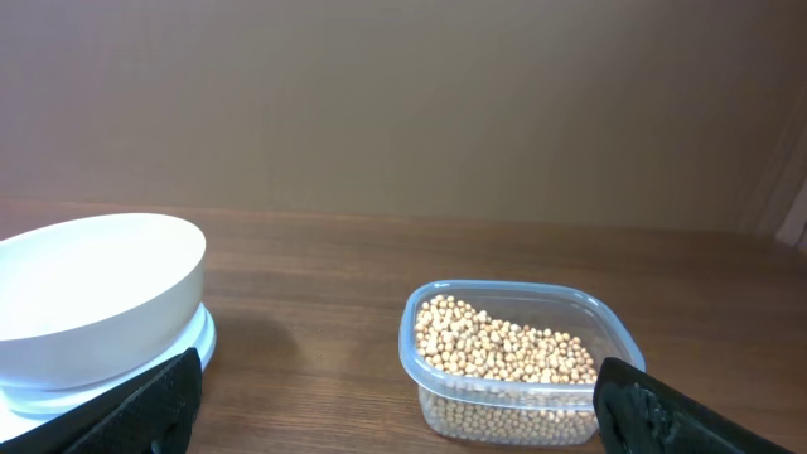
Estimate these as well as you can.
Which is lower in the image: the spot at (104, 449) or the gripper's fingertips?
the spot at (104, 449)
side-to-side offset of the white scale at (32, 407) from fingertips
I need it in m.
left: 0.239
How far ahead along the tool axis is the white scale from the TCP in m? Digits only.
0.117
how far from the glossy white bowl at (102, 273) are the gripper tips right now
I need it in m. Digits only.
0.374
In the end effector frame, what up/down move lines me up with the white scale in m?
down: 0.145
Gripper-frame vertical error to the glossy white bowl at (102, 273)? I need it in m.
down: 0.116
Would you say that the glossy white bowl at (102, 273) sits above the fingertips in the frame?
yes
